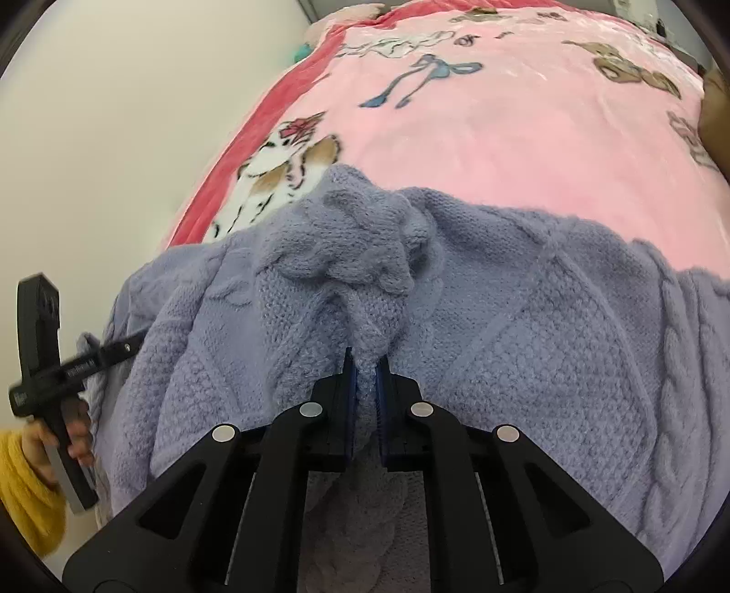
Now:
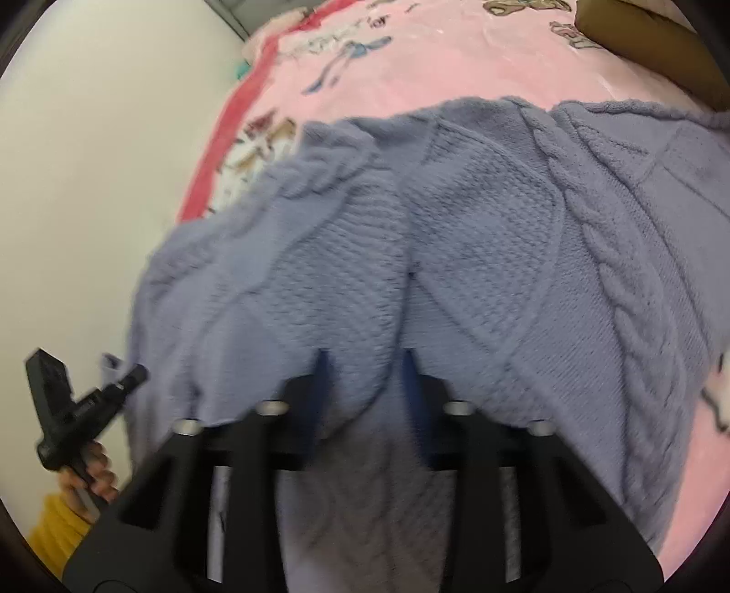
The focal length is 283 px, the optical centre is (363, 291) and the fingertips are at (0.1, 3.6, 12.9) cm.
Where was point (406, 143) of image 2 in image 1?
[499, 270]
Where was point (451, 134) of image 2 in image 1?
[568, 282]
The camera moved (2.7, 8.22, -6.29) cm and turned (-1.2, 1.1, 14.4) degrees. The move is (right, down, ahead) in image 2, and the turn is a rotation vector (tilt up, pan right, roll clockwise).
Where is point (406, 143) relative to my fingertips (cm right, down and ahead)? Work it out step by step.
Match in image 1: (499, 270)
Lens distortion: too large to triangulate
Depth ≈ 18.8 cm
Right of the camera ≈ 3.2 cm
Down from the camera ≈ -11.0 cm
From the fingertips = (right, down, depth) − fingertips = (3.2, -11.0, 18.8) − (0.1, 3.6, 12.9) = (3.1, -14.6, 5.9) cm
Is that point where the fingertips would close? no
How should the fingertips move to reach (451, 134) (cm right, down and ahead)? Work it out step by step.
Match in image 1: (568, 282)
Lens distortion: too large to triangulate
Depth ≈ 17.0 cm
Right of the camera ≈ 6.2 cm
Down from the camera ≈ -11.1 cm
From the fingertips = (right, down, depth) − fingertips = (6.2, -11.1, 17.0) − (0.1, 3.6, 12.9) = (6.1, -14.7, 4.1) cm
Is that point where the fingertips would close? no
